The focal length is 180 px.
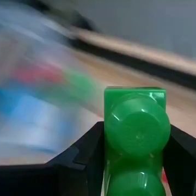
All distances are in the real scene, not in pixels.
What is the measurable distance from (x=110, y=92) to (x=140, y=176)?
4.0cm

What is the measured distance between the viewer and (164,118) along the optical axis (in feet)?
0.240

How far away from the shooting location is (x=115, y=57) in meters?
0.348

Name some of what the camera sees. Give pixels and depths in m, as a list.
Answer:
- oblong green plastic brick (136, 136): 0.072 m

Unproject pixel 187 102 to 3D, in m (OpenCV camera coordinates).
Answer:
(0.127, 0.006, 0.240)

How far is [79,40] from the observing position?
437 millimetres

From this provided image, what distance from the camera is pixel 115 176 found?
0.079m

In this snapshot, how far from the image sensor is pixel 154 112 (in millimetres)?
73

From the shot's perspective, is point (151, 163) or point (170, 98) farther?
point (170, 98)

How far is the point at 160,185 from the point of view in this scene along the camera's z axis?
0.073 meters

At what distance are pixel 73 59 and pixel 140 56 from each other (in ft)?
0.564

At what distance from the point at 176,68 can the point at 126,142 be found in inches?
8.74

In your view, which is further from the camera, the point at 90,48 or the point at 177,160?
the point at 90,48

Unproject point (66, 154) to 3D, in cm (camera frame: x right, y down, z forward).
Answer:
(-1.2, 2.1, 6.8)

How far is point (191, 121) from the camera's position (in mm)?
227

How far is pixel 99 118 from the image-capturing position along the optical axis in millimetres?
311

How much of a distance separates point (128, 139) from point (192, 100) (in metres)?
0.204

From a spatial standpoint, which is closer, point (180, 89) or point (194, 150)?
point (194, 150)
